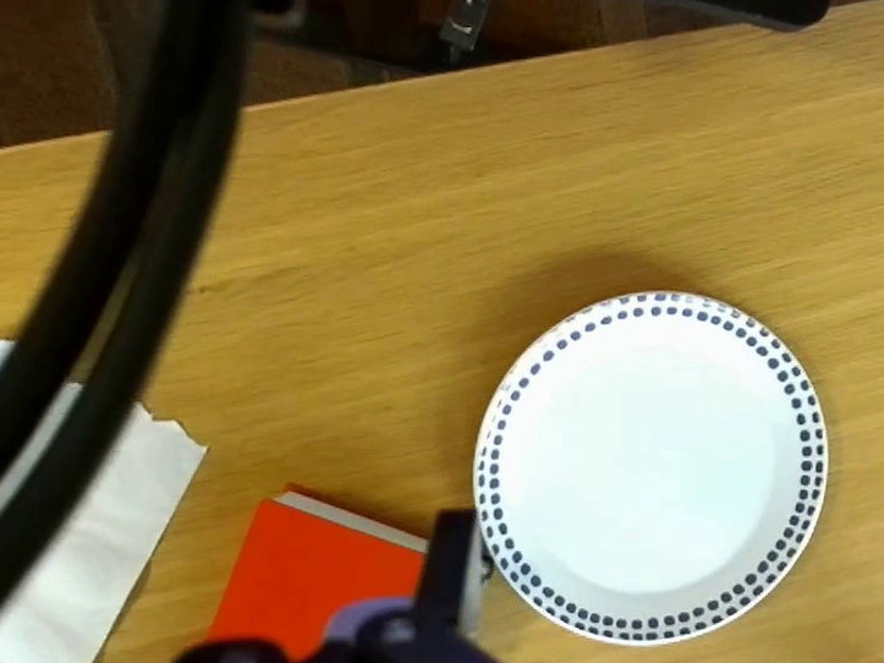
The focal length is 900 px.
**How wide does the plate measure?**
26.3 cm.

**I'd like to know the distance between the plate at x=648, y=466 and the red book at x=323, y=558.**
24.1 cm.

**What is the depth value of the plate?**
66.5 cm.

